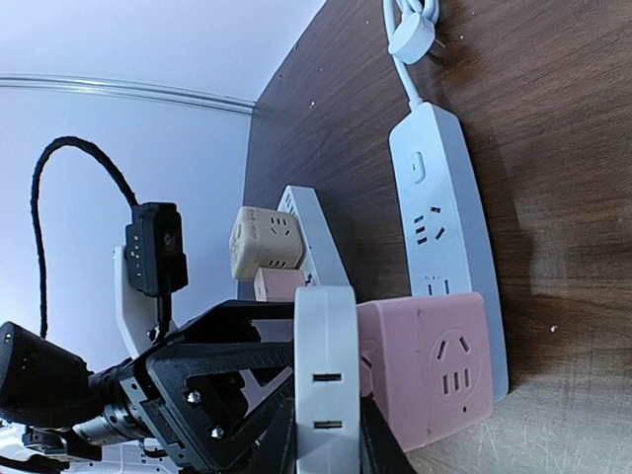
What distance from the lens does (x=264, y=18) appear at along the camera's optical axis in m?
0.492

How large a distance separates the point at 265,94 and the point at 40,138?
1.815 ft

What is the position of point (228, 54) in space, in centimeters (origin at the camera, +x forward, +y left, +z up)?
(59.6, 18.7, 36.6)

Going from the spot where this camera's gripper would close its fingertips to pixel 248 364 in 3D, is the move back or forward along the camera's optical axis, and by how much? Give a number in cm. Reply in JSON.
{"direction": "forward", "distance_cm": 4.6}

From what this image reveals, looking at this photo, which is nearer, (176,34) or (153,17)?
(153,17)

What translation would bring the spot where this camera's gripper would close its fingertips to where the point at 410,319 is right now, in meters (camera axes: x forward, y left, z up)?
(0.024, -0.031, 0.024)

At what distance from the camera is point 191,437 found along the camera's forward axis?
12.9 cm

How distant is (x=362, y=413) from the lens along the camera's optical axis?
0.259ft

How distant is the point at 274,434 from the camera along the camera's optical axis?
7.0 centimetres

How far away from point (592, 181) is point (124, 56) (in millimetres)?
791

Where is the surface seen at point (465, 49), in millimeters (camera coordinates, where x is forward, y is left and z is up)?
(188, -97, 125)

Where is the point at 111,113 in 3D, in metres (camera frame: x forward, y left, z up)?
(0.660, 0.504, 0.293)

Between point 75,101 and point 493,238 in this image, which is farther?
point 75,101

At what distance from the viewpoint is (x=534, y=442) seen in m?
0.120

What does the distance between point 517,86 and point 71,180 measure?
0.812m

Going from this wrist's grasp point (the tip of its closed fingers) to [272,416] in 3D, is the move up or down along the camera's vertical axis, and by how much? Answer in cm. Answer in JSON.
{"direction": "down", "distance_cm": 3.0}

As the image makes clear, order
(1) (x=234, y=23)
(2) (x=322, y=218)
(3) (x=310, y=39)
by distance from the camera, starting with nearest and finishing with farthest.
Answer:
(2) (x=322, y=218) < (3) (x=310, y=39) < (1) (x=234, y=23)

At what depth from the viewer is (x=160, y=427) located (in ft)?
0.447

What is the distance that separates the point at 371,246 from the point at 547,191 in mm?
156

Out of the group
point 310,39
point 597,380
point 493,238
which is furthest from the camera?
point 310,39

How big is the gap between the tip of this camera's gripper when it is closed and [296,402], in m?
0.021

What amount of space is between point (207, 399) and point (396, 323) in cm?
9.4

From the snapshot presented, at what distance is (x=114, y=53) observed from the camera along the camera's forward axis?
1.799 feet

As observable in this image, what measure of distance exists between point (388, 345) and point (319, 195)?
0.280 metres

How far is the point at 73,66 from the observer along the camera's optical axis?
1.831 feet

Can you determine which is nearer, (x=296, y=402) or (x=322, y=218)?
(x=296, y=402)

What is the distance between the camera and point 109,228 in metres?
0.634
